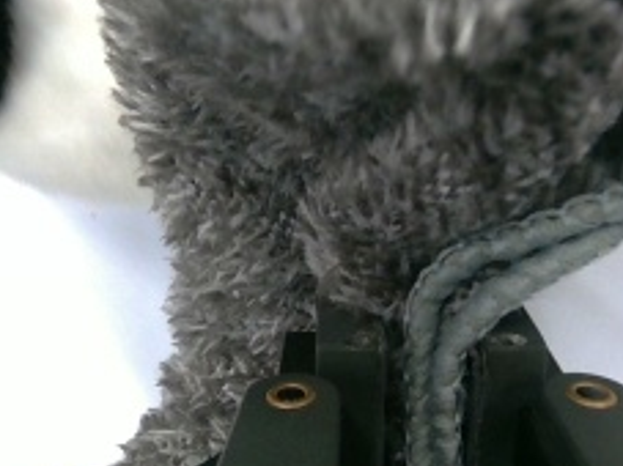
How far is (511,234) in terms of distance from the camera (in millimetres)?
79

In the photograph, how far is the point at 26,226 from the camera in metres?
0.200

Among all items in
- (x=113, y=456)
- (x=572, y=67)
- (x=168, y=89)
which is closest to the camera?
(x=572, y=67)

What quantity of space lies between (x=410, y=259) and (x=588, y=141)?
0.029m

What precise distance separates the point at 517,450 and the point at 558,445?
0.040 feet

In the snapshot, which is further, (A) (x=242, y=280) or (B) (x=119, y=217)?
(B) (x=119, y=217)

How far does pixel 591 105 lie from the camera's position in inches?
2.99

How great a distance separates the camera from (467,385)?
0.079m

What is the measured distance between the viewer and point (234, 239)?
0.409 feet

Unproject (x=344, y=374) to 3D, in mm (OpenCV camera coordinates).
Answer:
(4, 18, 77)

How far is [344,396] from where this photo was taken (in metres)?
0.077

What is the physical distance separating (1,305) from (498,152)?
17.2 cm

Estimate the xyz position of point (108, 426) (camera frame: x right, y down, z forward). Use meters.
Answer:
(-0.057, 0.055, 0.169)

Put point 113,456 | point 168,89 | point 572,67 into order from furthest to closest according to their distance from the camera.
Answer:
point 113,456, point 168,89, point 572,67

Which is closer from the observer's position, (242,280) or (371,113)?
(371,113)

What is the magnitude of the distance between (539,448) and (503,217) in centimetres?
3.2

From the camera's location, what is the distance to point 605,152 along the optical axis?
0.080 metres

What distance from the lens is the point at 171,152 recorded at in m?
0.122

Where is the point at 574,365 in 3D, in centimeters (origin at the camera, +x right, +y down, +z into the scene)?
(5.8, 2.9, 12.5)

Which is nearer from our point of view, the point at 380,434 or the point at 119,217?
the point at 380,434

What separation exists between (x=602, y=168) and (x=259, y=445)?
0.190 feet

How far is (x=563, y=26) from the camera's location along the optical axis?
0.241 ft

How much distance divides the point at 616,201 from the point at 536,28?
2.5 centimetres
